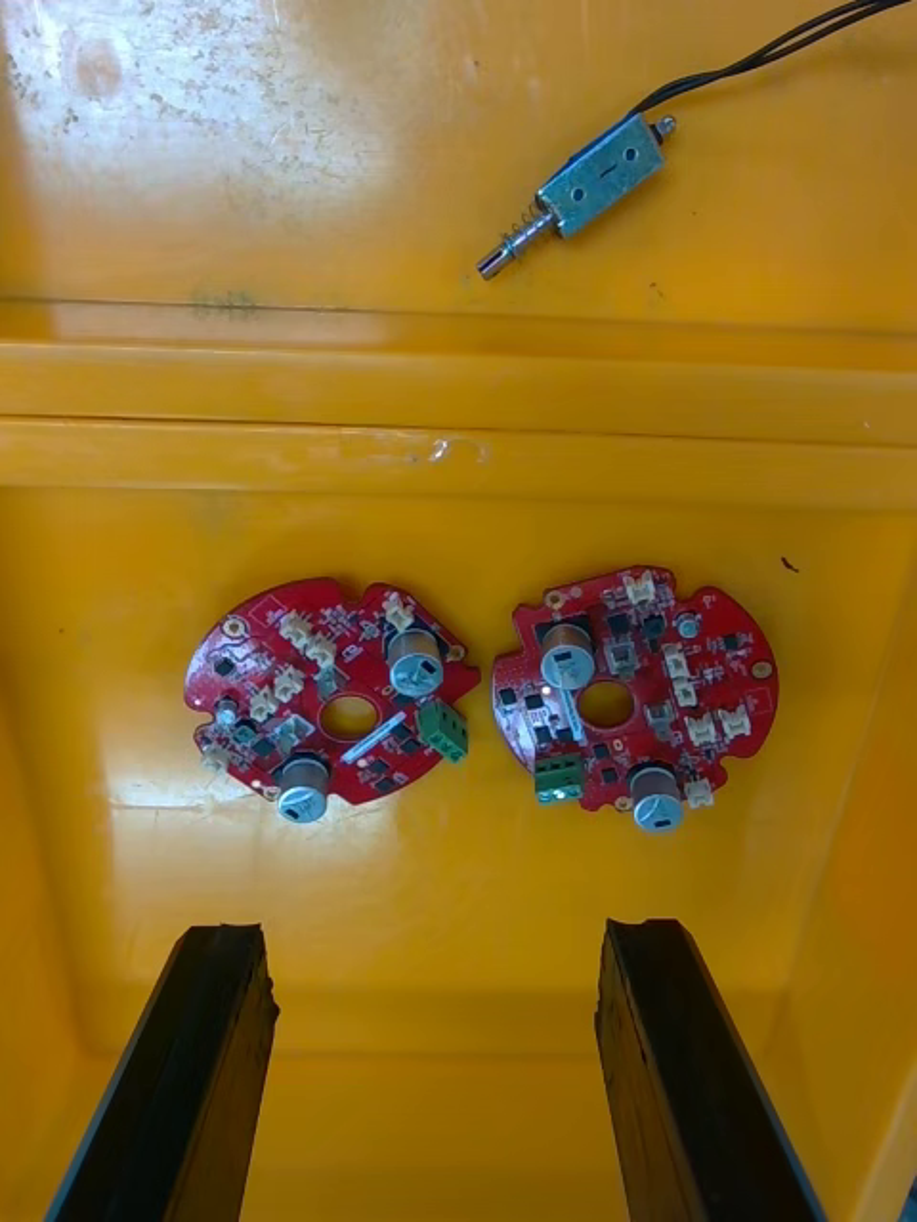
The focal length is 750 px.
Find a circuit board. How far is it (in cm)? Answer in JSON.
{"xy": [702, 680], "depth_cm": 23.9}
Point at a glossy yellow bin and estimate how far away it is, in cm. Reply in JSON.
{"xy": [228, 302], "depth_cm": 20.7}
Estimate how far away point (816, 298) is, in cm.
20.8
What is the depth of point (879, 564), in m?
0.240
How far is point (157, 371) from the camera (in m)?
0.152
